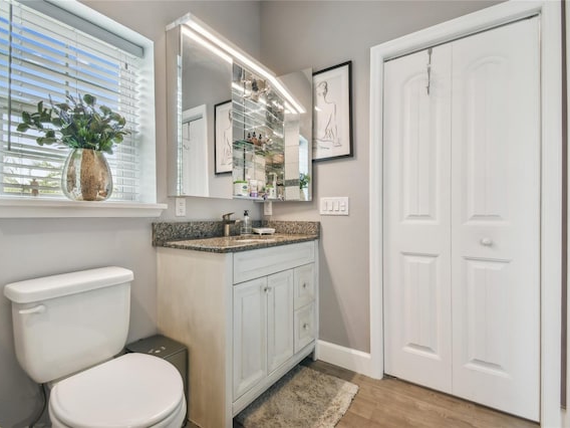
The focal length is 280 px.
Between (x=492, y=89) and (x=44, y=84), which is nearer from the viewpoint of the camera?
(x=44, y=84)

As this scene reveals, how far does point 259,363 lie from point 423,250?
1.18 metres

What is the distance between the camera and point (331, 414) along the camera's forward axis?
1.51m

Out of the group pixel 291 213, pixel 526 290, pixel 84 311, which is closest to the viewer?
pixel 84 311

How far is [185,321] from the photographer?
1.49 metres

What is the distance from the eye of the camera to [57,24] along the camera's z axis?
4.44 ft

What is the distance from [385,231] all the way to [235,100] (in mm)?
1376

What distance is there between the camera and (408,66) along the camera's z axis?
71.1 inches

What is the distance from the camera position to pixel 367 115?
6.30 ft

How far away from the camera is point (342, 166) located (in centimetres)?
203

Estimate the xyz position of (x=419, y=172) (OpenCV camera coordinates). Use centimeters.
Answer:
(85, -26, 178)

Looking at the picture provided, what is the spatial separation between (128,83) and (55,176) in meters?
0.67

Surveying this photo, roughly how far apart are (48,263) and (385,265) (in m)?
1.84

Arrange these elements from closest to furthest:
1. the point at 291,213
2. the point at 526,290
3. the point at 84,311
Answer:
the point at 84,311 → the point at 526,290 → the point at 291,213

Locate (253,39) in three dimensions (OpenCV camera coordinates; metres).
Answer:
(-0.27, -1.47, 2.39)

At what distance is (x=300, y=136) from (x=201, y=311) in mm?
1443

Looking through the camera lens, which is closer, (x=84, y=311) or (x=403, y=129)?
(x=84, y=311)

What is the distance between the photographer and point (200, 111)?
5.82 ft

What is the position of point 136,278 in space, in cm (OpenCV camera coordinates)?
(-81, 35, 154)

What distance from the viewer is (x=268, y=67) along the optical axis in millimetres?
2411

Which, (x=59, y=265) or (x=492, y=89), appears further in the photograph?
(x=492, y=89)

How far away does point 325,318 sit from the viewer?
210 centimetres

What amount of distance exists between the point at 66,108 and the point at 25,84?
17 centimetres
